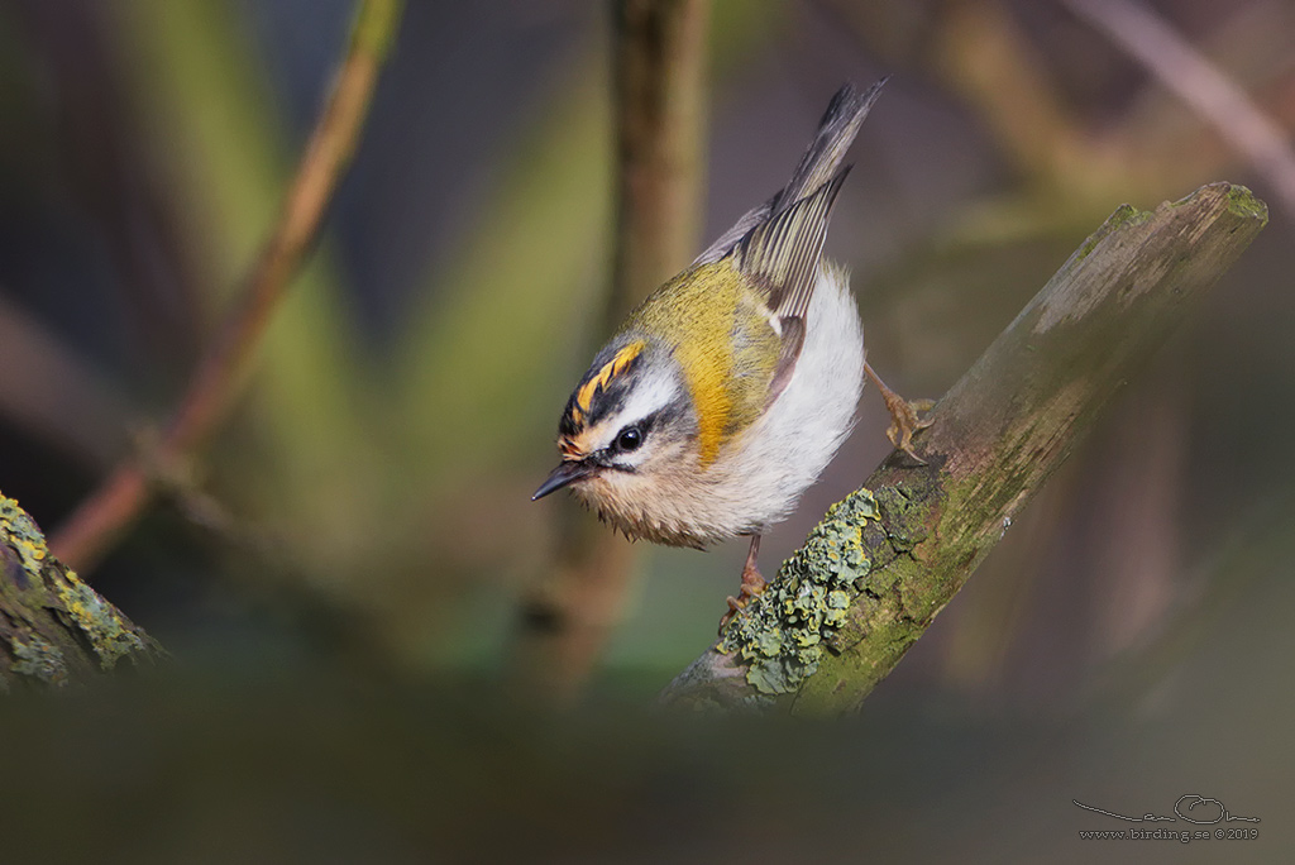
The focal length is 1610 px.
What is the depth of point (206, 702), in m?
0.14
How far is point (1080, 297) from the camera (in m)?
0.22
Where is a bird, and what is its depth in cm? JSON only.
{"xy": [734, 377], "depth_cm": 30.2}
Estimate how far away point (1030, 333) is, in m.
0.22
